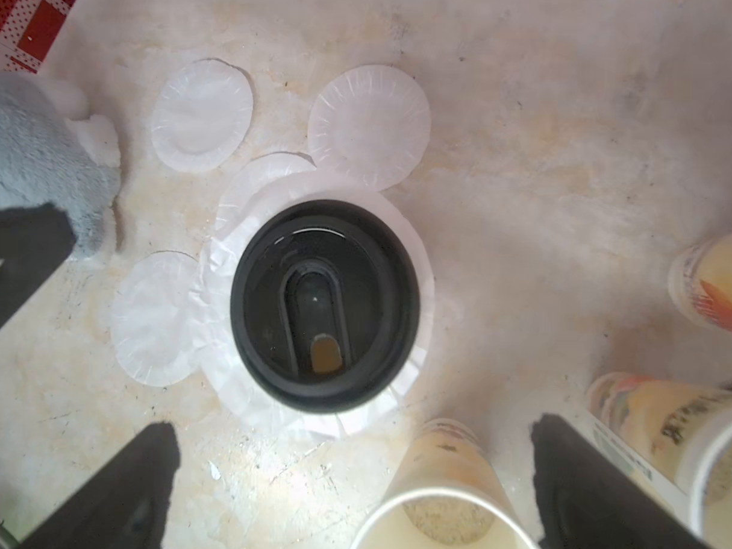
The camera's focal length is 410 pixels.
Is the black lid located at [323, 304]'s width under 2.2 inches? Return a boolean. False
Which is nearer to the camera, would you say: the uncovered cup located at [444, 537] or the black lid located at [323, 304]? Should be the black lid.
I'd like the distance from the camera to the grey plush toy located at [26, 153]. Roughly 34.9 centimeters from the viewpoint.
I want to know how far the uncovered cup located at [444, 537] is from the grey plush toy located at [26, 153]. Around 43.3 centimeters.
